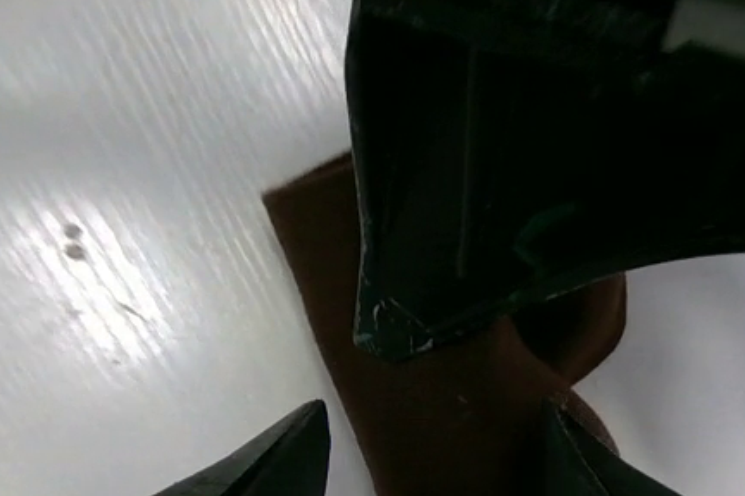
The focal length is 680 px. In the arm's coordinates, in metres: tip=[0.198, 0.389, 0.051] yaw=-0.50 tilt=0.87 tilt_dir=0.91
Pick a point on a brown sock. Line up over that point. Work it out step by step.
Brown sock: at (445, 421)
Going straight down, the gripper lands at: (422, 412)
Offset right in the image ≈ 0.005 m
Offset up in the image ≈ -0.002 m
Image right, in the arm's axes = (cos(yaw), sin(yaw)) = (cos(-0.50), sin(-0.50)) = (0.878, -0.479)
Image up, in the arm's axes = (-sin(yaw), cos(yaw)) = (0.479, 0.878)
Move = offset right · image right + offset up · image up = 0.005 · (0.878, -0.479) + (-0.002) · (0.479, 0.878) = (0.003, -0.004) m
New position = tip + move = (0.198, 0.389) + (0.003, -0.004) = (0.201, 0.385) m
Distance to move = √(0.003² + (-0.004)²) = 0.005 m
Already lined up (within 0.02 m)? 0.005 < 0.02, so yes
